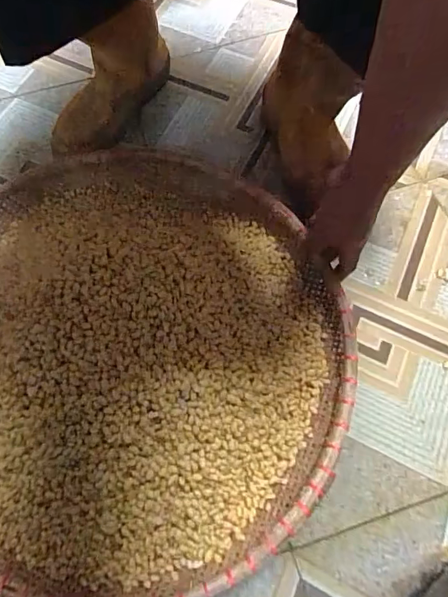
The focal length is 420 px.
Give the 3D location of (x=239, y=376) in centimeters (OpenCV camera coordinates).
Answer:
(1.3, 8.1, 46.0)

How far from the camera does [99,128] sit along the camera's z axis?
638 millimetres

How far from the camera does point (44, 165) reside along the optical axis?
63.7cm

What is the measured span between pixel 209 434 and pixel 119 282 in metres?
0.182

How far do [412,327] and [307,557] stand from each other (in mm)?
315

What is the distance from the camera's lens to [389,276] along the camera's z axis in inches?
25.36

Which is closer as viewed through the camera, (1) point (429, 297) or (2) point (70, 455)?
(2) point (70, 455)

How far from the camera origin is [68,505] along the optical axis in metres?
0.423

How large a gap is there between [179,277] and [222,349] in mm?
88

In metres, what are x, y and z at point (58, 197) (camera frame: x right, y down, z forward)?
(-0.248, -0.153, 0.592)

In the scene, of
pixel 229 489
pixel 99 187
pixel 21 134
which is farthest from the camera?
pixel 21 134

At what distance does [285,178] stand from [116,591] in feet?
1.911

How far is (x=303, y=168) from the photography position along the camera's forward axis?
26.03 inches

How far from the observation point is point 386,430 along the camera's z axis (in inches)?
22.27

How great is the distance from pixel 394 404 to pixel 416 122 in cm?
35.6

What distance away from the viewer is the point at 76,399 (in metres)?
0.407

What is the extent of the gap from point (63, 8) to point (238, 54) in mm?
415

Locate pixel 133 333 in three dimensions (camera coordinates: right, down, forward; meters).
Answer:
(-0.094, 0.034, 0.420)

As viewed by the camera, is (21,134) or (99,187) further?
(21,134)

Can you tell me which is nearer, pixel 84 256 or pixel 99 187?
pixel 84 256

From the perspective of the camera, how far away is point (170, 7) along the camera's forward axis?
0.811m

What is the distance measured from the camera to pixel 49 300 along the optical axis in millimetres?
412

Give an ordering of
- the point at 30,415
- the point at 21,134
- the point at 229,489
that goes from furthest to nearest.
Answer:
the point at 21,134 → the point at 229,489 → the point at 30,415
